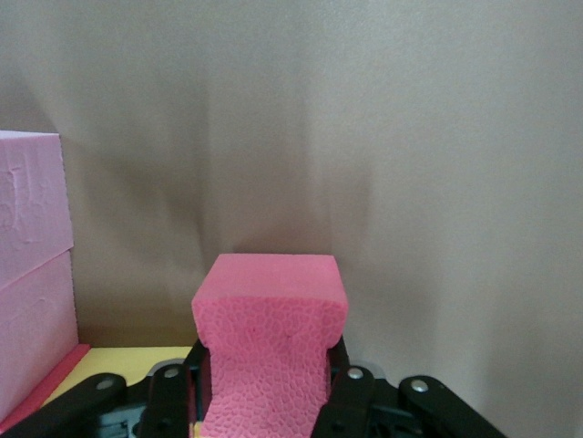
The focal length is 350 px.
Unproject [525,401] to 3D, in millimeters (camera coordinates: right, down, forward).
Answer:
(142, 109, 215)

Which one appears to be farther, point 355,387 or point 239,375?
point 239,375

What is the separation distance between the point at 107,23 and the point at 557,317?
0.276 metres

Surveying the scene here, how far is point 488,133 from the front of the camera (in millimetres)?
170

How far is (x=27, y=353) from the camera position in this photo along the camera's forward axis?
163 mm

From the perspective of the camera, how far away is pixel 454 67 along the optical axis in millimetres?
161

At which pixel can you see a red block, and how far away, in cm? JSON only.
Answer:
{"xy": [268, 341], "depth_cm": 13.2}

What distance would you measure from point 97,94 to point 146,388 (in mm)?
134

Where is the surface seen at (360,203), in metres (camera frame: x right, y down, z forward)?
(0.034, -0.010, 0.180)

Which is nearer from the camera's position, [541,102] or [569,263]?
[541,102]

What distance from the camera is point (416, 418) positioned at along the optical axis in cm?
10.1

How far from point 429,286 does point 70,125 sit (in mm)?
202

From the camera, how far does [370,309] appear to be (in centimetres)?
19.8

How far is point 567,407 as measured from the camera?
0.216m

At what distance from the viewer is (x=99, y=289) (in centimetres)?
19.5

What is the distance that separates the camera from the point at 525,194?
7.01 inches

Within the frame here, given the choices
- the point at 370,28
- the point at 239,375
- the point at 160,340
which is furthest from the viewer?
the point at 160,340
